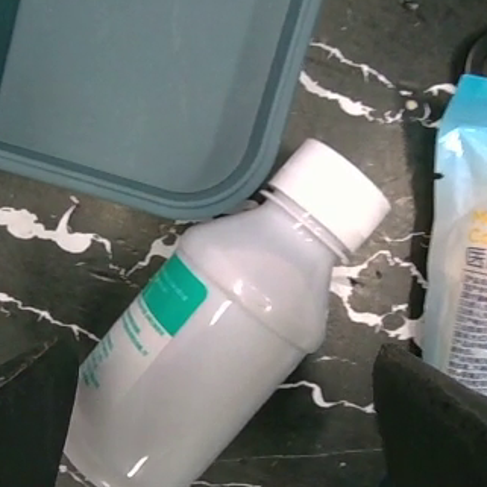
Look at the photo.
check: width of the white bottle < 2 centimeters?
nope
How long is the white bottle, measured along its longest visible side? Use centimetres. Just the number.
9.8
